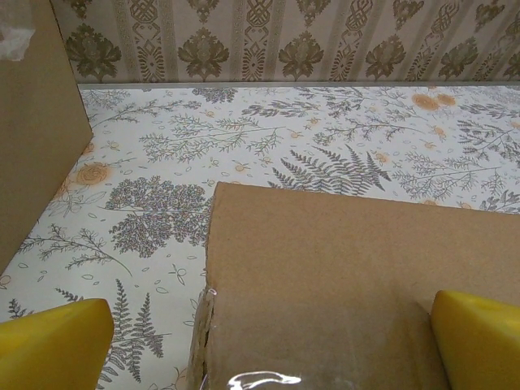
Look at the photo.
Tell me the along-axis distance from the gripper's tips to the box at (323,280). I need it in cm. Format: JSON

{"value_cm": 0.6}

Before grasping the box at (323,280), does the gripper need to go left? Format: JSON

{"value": false}

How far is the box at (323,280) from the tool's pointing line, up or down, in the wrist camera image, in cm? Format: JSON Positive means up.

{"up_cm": 0.7}

